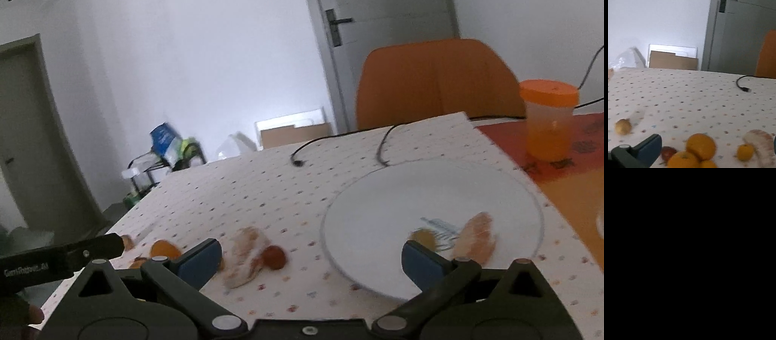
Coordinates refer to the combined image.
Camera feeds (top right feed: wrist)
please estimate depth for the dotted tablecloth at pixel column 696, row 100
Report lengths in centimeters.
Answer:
approximately 41.7 centimeters
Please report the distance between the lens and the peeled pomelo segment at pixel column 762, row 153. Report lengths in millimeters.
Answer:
approximately 257 millimeters
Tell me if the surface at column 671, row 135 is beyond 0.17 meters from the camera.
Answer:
yes
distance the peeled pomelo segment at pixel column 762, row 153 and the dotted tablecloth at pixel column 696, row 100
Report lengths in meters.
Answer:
approximately 0.199 meters
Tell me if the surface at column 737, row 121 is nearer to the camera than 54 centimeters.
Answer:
yes
